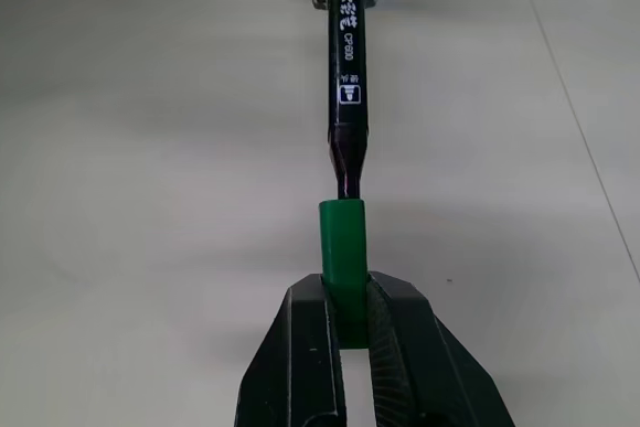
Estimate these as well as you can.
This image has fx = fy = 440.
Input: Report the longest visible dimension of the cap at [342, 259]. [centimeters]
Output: Best guess, 3 centimeters.
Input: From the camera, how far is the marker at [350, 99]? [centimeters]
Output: The depth is 11 centimeters.
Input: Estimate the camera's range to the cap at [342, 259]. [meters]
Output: I'd estimate 0.09 meters.
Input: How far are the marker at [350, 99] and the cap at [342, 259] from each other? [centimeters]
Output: ~5 centimeters
